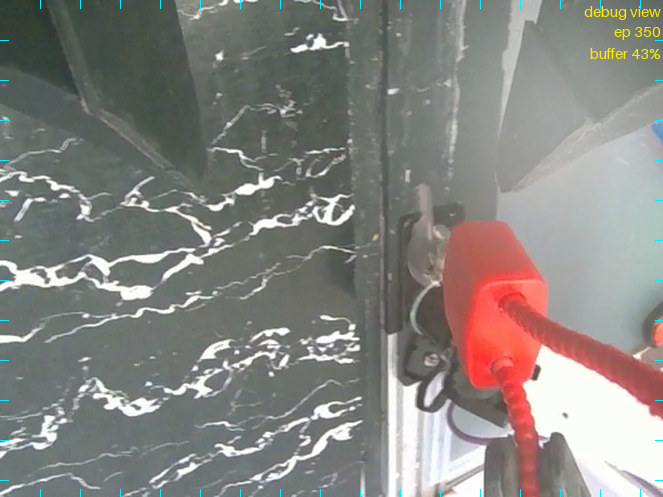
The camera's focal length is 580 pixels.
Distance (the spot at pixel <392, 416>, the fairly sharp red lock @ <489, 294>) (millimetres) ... 526
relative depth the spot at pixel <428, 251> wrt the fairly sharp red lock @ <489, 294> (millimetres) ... 388
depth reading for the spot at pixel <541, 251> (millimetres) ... 630
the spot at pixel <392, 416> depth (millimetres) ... 627
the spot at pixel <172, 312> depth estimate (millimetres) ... 448
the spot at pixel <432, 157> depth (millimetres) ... 506
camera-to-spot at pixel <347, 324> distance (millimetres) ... 540
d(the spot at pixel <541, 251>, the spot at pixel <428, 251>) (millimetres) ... 180
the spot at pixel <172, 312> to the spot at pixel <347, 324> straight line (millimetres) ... 168
